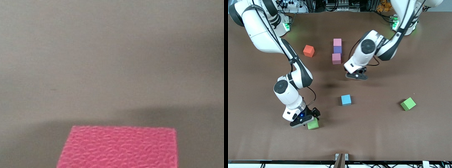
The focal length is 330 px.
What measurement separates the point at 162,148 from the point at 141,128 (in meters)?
0.022

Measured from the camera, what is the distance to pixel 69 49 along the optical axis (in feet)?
0.805

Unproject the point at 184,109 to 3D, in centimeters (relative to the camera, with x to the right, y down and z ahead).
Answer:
(5.9, 2.1, 25.9)

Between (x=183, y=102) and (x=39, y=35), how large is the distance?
0.400 ft

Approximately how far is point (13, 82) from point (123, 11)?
3.84 inches

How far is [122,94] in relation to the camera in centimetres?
25.4

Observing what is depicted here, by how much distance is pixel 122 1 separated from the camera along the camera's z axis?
241 mm

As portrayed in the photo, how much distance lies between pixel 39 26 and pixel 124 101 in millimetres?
85

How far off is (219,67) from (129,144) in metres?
0.119

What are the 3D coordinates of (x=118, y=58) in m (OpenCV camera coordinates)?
(0.005, -0.019, 0.249)

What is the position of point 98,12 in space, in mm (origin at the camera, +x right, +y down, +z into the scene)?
(-9, -53, 242)

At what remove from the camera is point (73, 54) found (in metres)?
0.246

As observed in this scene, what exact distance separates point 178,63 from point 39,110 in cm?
11.3

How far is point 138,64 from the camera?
0.822 feet

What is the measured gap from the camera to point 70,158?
16.6cm

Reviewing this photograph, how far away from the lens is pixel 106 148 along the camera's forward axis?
174 mm

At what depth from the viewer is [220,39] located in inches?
9.86

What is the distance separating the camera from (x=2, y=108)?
0.251m
